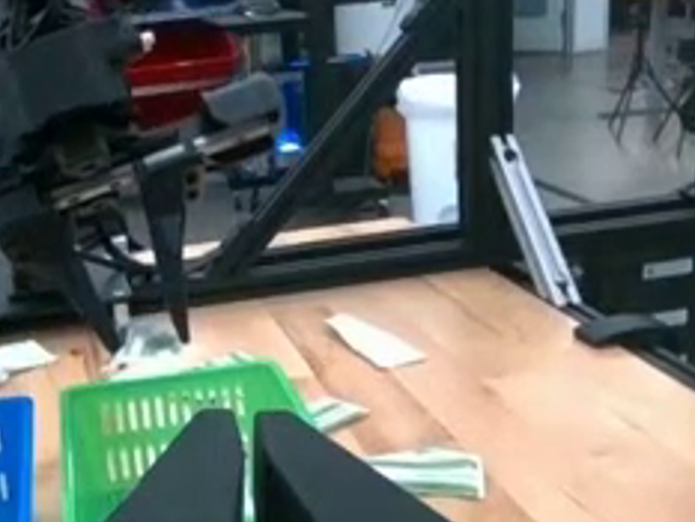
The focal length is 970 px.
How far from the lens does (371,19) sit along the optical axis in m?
3.604

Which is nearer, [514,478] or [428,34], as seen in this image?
[514,478]

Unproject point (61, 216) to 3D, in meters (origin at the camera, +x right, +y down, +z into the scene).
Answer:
(-0.121, -0.019, 0.395)

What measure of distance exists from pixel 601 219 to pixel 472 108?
14.5 cm

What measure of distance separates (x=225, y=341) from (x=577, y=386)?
232 mm

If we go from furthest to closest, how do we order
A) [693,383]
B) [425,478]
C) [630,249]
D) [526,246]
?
[630,249], [526,246], [693,383], [425,478]

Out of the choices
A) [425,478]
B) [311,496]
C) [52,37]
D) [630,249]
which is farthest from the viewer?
[630,249]

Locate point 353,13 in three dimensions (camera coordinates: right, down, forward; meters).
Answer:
(0.005, -0.894, 3.588)

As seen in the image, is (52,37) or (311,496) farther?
(52,37)

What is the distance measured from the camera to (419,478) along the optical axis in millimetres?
483

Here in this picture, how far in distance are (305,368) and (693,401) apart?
22.1cm

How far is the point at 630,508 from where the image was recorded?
46.4cm

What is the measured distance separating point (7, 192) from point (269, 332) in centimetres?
32.1

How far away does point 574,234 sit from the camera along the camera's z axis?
31.73 inches

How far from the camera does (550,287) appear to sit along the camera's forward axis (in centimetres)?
72.1

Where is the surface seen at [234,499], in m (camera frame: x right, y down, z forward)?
(-0.010, 0.020, 0.081)

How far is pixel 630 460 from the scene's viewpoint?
0.507 metres

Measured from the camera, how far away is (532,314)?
27.77 inches

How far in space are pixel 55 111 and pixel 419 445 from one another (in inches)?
10.41

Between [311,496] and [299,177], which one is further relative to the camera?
[299,177]

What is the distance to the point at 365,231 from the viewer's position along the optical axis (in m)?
0.839

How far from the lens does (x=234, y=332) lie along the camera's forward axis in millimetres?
688

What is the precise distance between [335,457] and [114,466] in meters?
0.403
